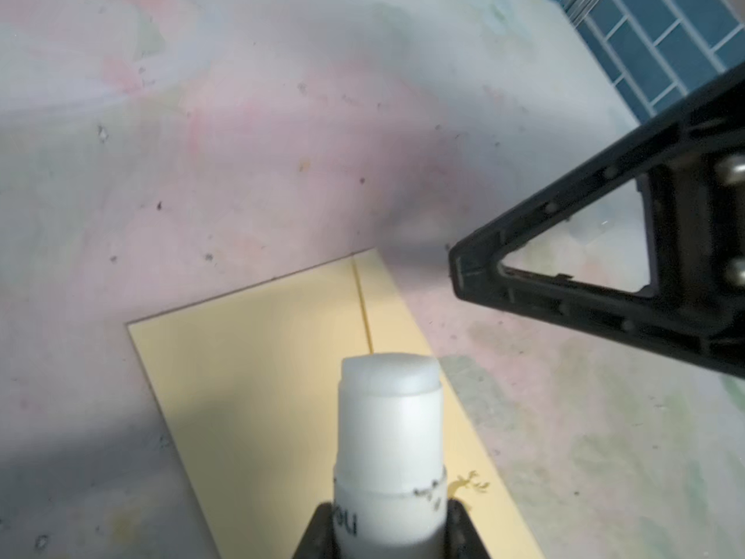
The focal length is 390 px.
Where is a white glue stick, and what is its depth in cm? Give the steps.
Location: (387, 542)
Edges: (334, 481), (445, 481)
Span in the image = 445 - 334 = 111 px
Real span: about 2.2 cm
Distance from the camera = focal length * real span / span in the image = 390 * 2.2 / 111 = 7.7 cm
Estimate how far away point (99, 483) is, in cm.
11.2
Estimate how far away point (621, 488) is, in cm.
21.6
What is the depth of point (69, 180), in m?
0.144
